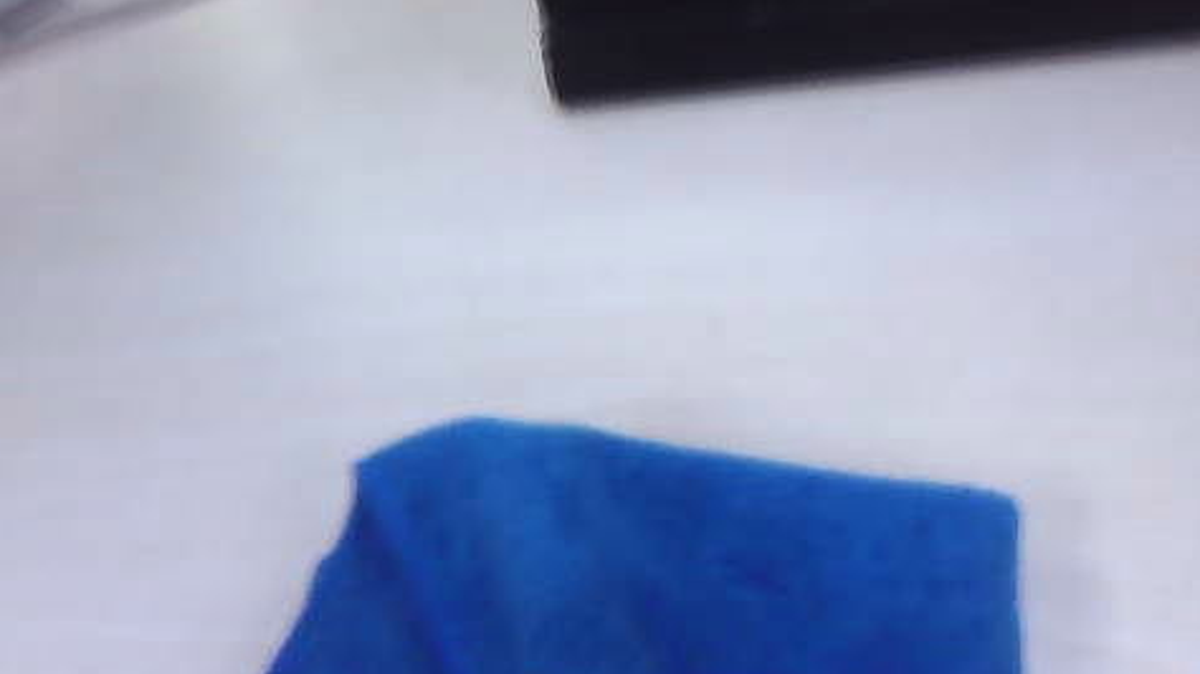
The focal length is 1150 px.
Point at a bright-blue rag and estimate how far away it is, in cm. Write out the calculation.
Position in the image: (788, 637)
Edge pixels: (287, 642), (1016, 642)
Size in the image = 1016 - 287 = 729 px
True size ~ 14.7 cm
Distance = focal length * true size / size in the image = 1150 * 14.7 / 729 = 23.2 cm
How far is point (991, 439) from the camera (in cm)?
27.0
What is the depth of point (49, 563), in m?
0.28
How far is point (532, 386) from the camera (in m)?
0.30
